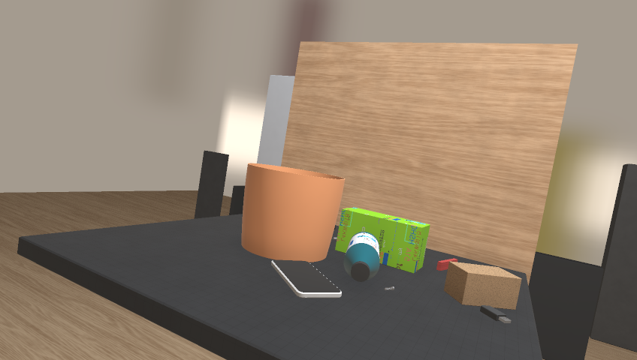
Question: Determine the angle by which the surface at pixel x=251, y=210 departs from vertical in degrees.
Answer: 4

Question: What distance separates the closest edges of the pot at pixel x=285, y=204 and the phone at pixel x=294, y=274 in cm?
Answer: 1.2

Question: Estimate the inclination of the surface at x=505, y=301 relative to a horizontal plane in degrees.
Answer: 90

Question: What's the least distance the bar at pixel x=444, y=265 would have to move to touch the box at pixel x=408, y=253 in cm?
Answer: 3.1

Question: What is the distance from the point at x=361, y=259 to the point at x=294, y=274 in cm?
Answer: 11.3

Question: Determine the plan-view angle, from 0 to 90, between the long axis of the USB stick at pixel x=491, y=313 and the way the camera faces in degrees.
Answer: 21

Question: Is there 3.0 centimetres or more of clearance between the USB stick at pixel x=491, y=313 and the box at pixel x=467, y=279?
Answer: No

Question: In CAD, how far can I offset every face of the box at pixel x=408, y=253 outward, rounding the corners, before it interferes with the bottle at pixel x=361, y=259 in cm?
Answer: 1.2

